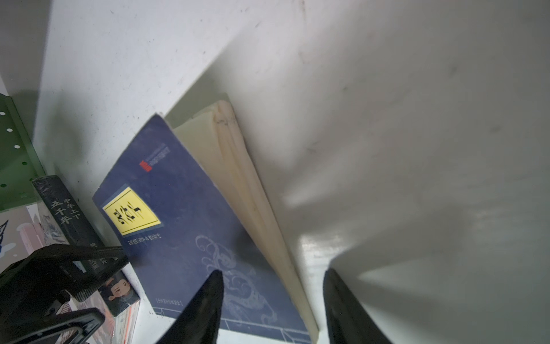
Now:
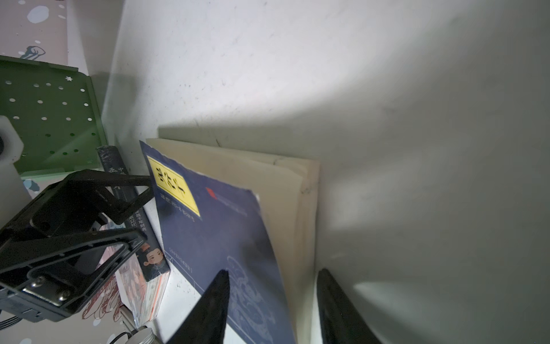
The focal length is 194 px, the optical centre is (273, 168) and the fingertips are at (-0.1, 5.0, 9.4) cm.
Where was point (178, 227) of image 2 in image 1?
[154, 263]
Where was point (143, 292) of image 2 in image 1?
[111, 328]
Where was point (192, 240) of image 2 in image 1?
[169, 264]
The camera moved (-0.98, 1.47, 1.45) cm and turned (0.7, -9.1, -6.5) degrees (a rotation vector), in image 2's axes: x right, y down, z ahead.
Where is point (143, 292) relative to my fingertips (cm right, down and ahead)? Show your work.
In image 1: (111, 328)
Lens distortion: small
Corrected for the turn = (111, 328) rotated by (-0.7, 9.1, 6.5) degrees = (142, 298)
Parallax in y = 298 − 292 = 6 px, too small to triangulate
Depth ≈ 25.0 cm
Right of the camera ≈ -17.0 cm
Down from the camera ≈ 15.0 cm
From the fingertips = (right, down, depth) − fingertips = (-17.0, 15.0, 25.0) − (-0.1, 5.0, 9.4) = (-16.9, 10.0, 15.6) cm
Between the fingers? no
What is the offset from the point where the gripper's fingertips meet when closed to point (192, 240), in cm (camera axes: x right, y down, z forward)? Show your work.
In image 1: (169, 264)
Lens distortion: small, but non-square pixels can throw off triangulation
Depth ≈ 14.9 cm
Right of the camera ≈ -6.3 cm
Down from the camera ≈ 5.2 cm
From the fingertips = (right, down, depth) − fingertips = (-6.3, 5.2, 14.9) − (-0.1, 5.0, 9.4) = (-6.2, 0.2, 5.5) cm
Between the fingers? no
